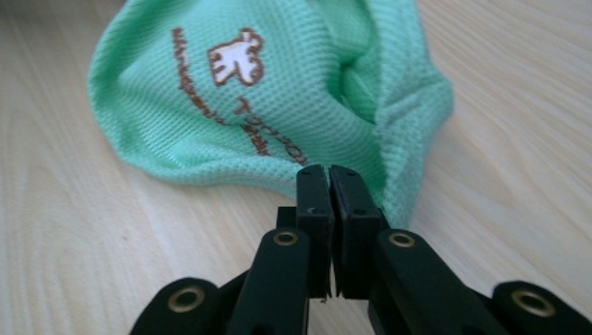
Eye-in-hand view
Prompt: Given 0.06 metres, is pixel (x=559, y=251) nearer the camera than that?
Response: nope

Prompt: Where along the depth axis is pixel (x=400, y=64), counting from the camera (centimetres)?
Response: 8.9

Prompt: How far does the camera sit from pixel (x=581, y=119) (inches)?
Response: 5.7

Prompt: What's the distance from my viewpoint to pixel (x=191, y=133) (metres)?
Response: 0.113

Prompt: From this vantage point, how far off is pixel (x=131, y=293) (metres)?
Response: 0.120

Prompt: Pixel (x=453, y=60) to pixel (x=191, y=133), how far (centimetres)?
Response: 14.4

